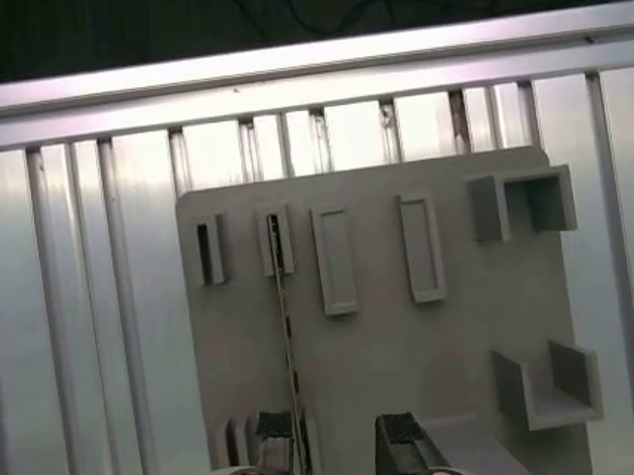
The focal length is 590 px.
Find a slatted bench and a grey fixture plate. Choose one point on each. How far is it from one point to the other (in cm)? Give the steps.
Slatted bench: pixel (5, 293), depth ≈ 32.4 cm
Grey fixture plate: pixel (418, 352), depth ≈ 31.8 cm
Offset in the image plane ≈ 23.1 cm
Depth offset = 32.4 − 31.8 = 0.6 cm
Straight-line distance = √(offset in the image plane² + depth offset²) = √(23.1² + 0.6²) = 23.1 cm
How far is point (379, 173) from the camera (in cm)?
32.0
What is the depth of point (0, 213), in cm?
32.5
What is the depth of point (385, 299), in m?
0.318
